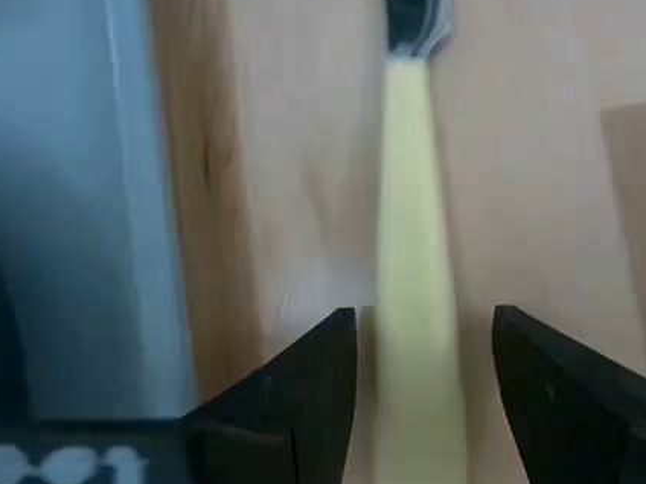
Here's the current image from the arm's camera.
Q: What's the distance between the pale yellow handle near (416, 226) and the spot at pixel (9, 133)?
A: approx. 4.8 inches
Q: Say how far the spot at pixel (558, 276) is from the spot at pixel (238, 359).
A: approx. 3.1 inches
Q: The spot at pixel (605, 192) from the spot at pixel (579, 189), distance?
A: approx. 0.2 inches
Q: For the log: distance between the spot at pixel (375, 32) and the spot at pixel (328, 183)?
A: approx. 1.6 inches
Q: What is the distance between the camera and the pale yellow handle near (416, 226)?
A: approx. 4.3 inches
